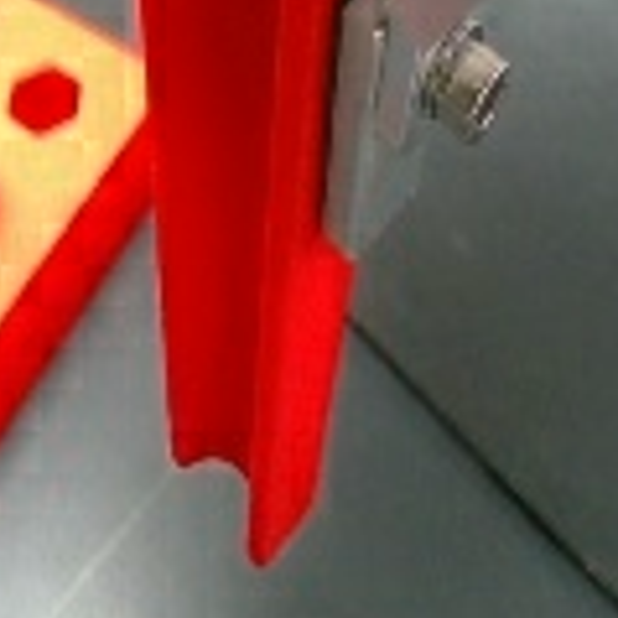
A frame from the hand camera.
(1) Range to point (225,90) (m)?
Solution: 0.158 m
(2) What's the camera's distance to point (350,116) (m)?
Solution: 0.125 m
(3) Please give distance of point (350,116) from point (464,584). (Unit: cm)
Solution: 24.1 cm
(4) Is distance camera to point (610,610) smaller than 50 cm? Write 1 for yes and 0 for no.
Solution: 1
